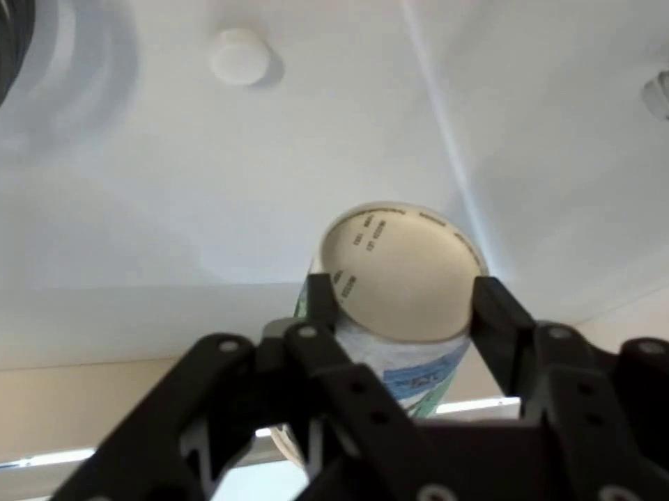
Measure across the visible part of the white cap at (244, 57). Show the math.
True size ≈ 2.9 cm
Endpoints: (209, 57), (272, 57)
Size in the image = 272 - 209 = 63 px
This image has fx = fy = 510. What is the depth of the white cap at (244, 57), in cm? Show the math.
Depth = focal length * true size / size in the image = 510 * 2.9 / 63 = 23.5 cm
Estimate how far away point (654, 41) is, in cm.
27.2
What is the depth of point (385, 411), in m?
0.090
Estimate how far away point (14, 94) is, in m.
0.244
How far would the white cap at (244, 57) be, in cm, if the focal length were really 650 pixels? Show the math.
Depth = focal length * true size / size in the image = 650 * 2.9 / 63 = 29.9 cm
